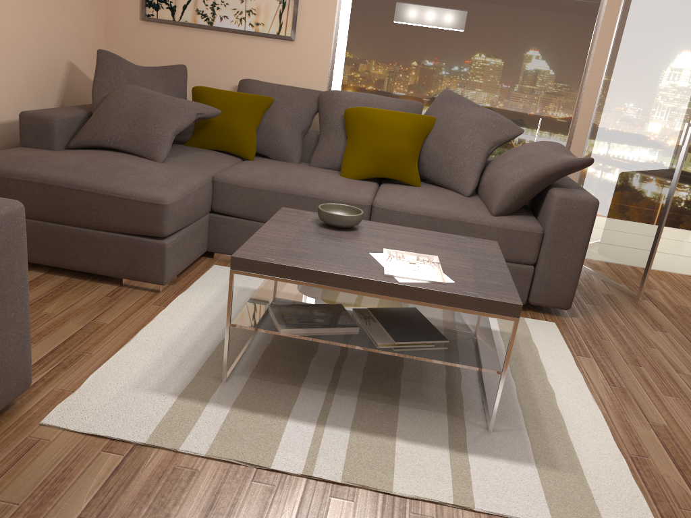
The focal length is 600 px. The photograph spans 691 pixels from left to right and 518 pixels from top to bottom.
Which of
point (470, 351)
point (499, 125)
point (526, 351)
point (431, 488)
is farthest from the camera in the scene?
point (499, 125)

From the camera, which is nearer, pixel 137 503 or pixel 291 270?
pixel 137 503

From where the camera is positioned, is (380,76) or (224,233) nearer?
(224,233)

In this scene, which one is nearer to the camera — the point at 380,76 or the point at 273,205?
the point at 273,205

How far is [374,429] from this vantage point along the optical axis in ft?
7.51

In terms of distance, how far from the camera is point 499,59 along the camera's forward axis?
4.63 meters

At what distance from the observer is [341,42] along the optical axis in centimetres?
475

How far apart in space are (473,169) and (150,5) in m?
2.95

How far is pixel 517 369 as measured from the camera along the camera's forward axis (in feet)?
9.57

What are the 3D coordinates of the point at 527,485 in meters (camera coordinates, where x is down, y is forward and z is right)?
(0.79, 2.09, 0.63)

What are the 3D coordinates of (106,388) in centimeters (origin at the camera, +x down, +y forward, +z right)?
(50, 231, -92)

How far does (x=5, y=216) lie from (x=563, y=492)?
2.06 meters

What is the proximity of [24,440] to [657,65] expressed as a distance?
4.27 metres

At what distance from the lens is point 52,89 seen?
4362mm

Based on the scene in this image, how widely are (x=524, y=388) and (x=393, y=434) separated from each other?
81 cm

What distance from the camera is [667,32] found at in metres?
4.00

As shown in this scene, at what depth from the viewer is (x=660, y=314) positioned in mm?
3955

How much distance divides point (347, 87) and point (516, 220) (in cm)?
201

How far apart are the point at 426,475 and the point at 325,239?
1082mm

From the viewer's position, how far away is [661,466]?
2.32 meters

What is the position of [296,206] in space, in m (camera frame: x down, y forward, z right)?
(-0.32, 3.64, -0.30)

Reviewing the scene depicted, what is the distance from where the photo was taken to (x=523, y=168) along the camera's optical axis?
140 inches

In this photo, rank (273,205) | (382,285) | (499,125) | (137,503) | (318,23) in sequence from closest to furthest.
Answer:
(137,503), (382,285), (273,205), (499,125), (318,23)
